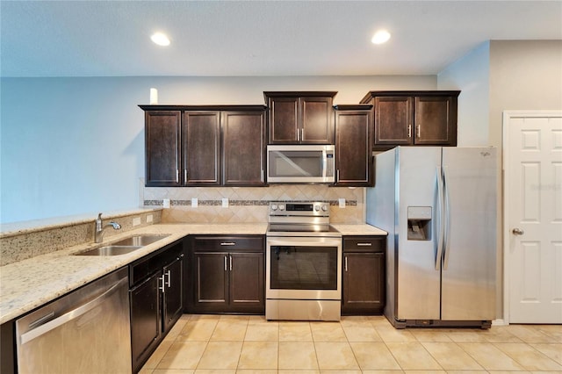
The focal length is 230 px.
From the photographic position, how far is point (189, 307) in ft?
8.55

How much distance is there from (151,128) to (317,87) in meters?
2.25

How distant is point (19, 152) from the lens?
10.5ft

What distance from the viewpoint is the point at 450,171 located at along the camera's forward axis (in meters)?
2.28

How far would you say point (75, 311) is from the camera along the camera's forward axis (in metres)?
1.21

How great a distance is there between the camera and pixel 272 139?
286cm

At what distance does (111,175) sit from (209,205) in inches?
56.5

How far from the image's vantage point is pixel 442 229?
2.28 meters

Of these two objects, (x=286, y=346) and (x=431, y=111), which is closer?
(x=286, y=346)

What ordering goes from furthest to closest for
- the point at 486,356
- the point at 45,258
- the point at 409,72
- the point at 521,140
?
the point at 409,72 > the point at 521,140 > the point at 486,356 > the point at 45,258

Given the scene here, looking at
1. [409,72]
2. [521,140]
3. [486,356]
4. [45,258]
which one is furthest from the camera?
[409,72]

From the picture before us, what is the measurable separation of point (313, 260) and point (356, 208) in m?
1.11

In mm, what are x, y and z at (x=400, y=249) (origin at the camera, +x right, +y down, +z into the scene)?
(1202, 629, 2344)

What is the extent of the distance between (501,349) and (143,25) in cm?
444

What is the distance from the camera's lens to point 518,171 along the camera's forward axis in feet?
7.91

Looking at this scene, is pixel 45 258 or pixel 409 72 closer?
pixel 45 258

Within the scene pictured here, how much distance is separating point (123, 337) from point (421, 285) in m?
2.57

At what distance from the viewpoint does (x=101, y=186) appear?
3.27 metres

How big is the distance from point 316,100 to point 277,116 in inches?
20.1

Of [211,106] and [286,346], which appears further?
[211,106]

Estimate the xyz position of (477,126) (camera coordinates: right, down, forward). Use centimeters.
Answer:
(216, -66, 257)

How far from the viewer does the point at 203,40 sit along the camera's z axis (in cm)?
246

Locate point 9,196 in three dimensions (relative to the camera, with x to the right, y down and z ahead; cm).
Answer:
(-370, 13, 319)
